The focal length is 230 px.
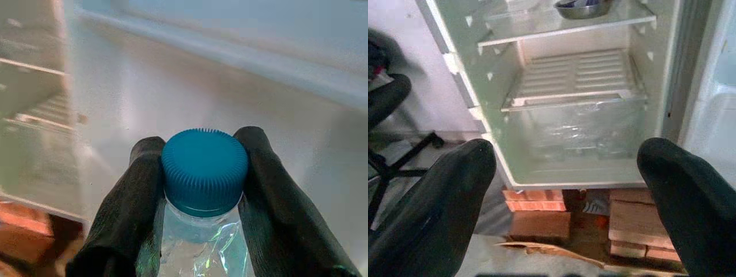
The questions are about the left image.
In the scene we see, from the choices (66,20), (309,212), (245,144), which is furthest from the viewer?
(66,20)

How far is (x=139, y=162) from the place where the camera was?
0.239 ft

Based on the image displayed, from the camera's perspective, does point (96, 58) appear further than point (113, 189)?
Yes

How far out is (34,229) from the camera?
0.82 m

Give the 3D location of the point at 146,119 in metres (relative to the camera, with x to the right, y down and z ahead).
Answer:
(-0.055, -0.023, 0.339)

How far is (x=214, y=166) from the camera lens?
0.07 metres

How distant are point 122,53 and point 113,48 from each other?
0.01 m

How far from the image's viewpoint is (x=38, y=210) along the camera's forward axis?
0.77m

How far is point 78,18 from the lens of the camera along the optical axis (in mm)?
261

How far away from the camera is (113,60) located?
0.32 m

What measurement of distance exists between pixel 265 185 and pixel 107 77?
306 mm

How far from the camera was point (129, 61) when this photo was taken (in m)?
0.32

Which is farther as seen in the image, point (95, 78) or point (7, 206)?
point (7, 206)

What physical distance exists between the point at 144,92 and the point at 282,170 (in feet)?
0.90

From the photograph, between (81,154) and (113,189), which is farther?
(81,154)

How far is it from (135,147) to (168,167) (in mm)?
20

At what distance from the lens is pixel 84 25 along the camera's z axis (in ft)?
0.88

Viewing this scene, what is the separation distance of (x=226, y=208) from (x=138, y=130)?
0.983 feet

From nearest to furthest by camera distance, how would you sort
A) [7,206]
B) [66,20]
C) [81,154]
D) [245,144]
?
[245,144]
[66,20]
[81,154]
[7,206]

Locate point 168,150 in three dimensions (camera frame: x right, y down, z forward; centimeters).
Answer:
(-0.5, 0.5, 8.1)

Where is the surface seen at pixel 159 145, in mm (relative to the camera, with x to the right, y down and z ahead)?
(-9, 4, 88)

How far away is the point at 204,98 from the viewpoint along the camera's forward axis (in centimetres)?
23.9
